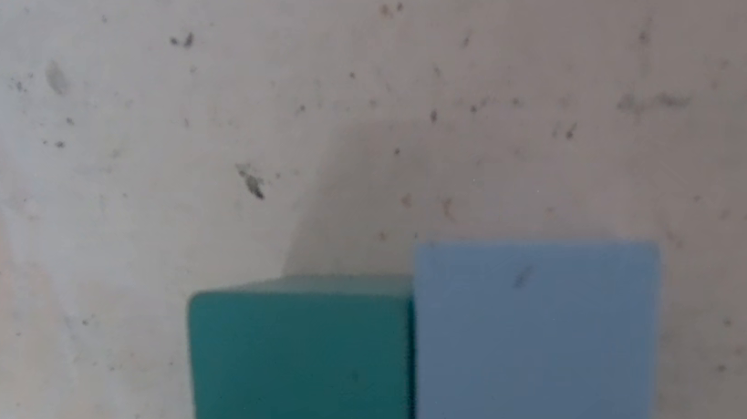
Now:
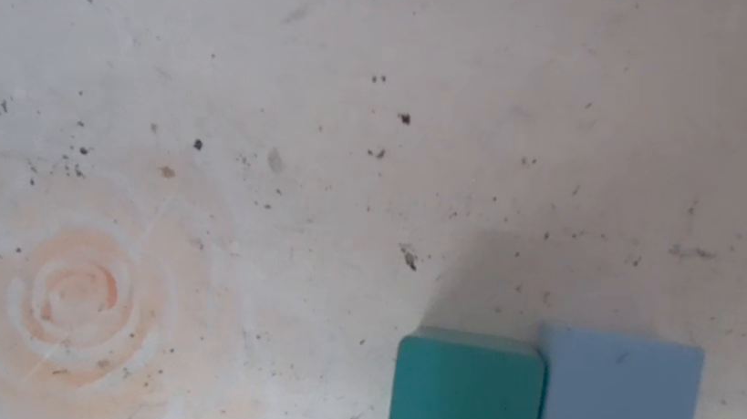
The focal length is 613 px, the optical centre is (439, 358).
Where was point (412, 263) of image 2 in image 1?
[258, 190]
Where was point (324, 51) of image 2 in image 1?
out of view
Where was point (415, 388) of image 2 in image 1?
[223, 366]
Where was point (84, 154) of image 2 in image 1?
out of view
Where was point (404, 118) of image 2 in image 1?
out of view
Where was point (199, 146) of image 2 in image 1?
out of view
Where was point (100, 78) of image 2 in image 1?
out of view
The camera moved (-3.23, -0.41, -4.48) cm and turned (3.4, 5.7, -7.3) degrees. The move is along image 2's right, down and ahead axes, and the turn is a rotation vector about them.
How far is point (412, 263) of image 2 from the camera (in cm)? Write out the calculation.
Same point in image 1: (258, 190)
Lens distortion: small, but non-square pixels can throw off triangulation
Depth by eye: about 15.0 cm
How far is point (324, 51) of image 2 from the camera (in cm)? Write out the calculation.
Same point in image 1: out of view, so can't triangulate
Depth by eye: about 14.6 cm
